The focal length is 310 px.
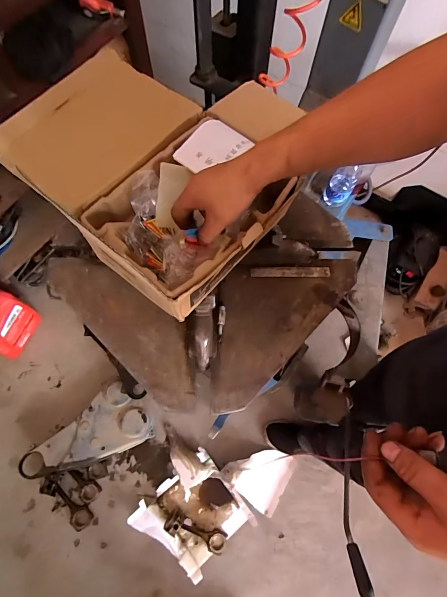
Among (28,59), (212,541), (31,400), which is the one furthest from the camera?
(31,400)

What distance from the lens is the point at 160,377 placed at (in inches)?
21.05

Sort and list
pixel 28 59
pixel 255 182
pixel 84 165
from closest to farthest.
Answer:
pixel 255 182, pixel 84 165, pixel 28 59

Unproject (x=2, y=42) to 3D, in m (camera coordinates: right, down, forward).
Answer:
(-0.561, -0.649, 0.795)

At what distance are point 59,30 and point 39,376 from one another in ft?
3.782

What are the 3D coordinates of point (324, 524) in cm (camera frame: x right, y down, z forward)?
(34.0, 76.2, 105.6)

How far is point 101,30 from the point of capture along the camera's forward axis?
1033 mm

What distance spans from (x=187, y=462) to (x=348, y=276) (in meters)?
0.864

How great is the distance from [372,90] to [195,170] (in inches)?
10.06

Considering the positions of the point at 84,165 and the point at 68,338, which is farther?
the point at 68,338

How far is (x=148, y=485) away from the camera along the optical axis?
109.7cm

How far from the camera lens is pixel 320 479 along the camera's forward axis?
1106 mm

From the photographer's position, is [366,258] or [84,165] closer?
[84,165]

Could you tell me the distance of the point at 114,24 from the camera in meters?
1.019

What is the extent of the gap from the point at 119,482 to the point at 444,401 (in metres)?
1.072

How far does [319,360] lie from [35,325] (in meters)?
1.173

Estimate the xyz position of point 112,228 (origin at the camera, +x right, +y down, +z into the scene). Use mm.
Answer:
(-154, -97, 435)

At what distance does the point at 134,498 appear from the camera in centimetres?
108.6

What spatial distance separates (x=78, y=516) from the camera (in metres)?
1.052

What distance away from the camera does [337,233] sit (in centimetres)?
65.2

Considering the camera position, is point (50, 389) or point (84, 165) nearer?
point (84, 165)

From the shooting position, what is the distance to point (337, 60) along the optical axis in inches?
27.17

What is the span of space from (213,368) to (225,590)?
0.994 meters
